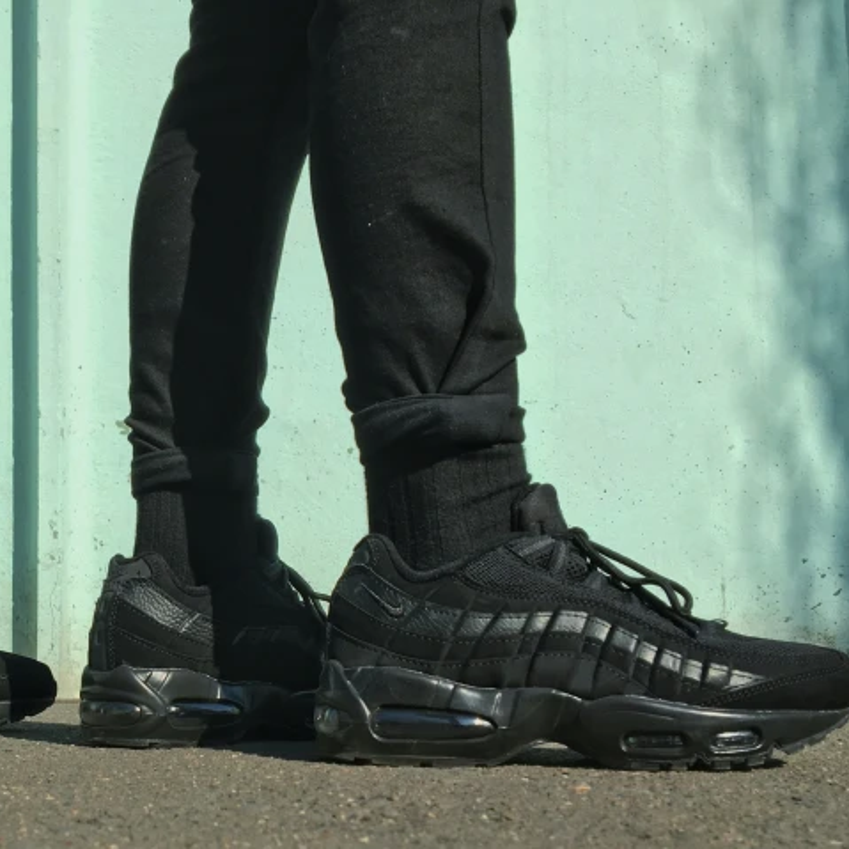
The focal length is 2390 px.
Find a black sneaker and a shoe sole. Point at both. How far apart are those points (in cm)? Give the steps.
Black sneaker: at (555, 662), depth ≈ 128.9 cm
Shoe sole: at (532, 720), depth ≈ 128.6 cm
Gap in the image plane ≈ 3.4 cm
Depth gap = 128.9 - 128.6 = 0.3 cm
Straight-line distance = √(gap in the image plane² + depth gap²) = √(3.4² + 0.3²) = 3.4 cm
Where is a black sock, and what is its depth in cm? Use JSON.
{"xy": [449, 504], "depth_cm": 133.6}
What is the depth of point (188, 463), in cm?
153.0
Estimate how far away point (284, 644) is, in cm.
149.8
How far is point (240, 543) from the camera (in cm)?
153.3
